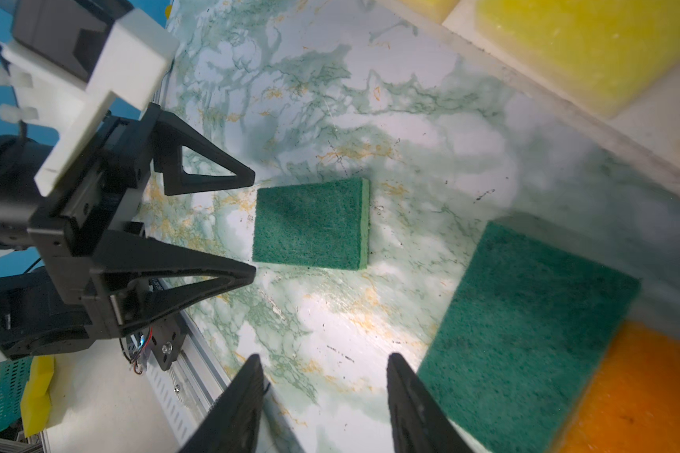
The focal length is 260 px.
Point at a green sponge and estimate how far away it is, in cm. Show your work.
Position in the image: (311, 219)
Endpoints: (310, 265), (312, 184)
Size in the image = √((312 - 310)² + (265 - 184)²) = 81 px
Real size ≈ 6.7 cm
Distance = focal length × real size / size in the image = 260 × 6.7 / 81 = 21.5 cm
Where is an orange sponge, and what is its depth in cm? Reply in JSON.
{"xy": [626, 421], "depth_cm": 12.3}
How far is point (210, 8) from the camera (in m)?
0.382
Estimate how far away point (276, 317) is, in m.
0.269
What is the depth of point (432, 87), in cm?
20.5
